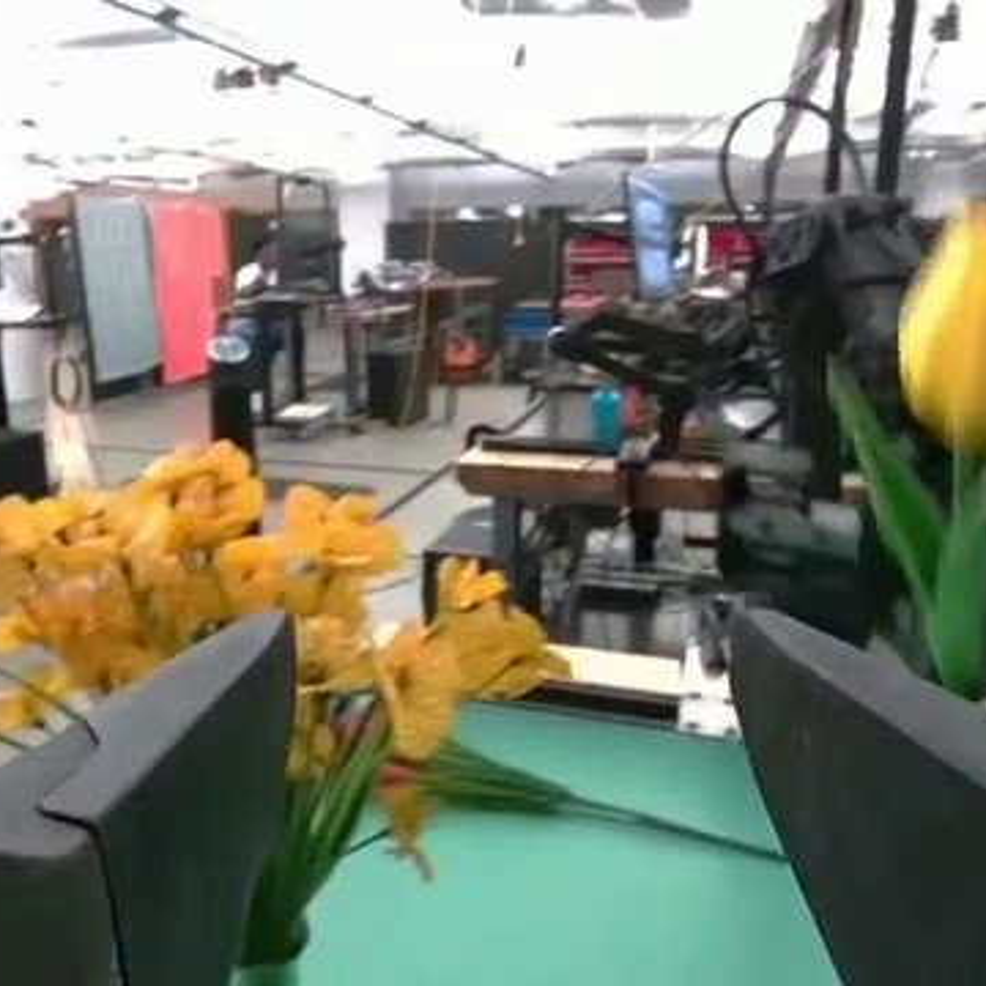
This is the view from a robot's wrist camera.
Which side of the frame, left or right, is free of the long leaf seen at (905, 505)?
left
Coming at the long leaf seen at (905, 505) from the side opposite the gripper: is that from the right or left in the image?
right
